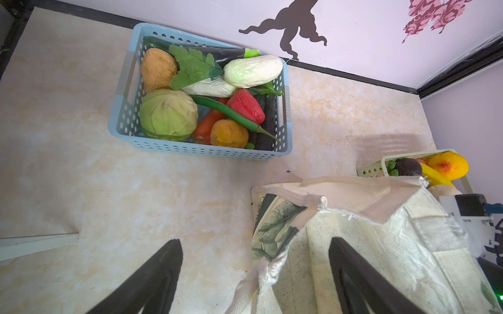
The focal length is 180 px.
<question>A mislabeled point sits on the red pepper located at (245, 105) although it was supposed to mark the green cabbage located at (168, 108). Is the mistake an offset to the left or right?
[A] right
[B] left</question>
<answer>[A] right</answer>
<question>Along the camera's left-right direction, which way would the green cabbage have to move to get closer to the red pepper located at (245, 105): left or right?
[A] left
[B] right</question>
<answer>[B] right</answer>
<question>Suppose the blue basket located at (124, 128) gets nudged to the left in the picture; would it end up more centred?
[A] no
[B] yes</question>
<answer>[A] no</answer>
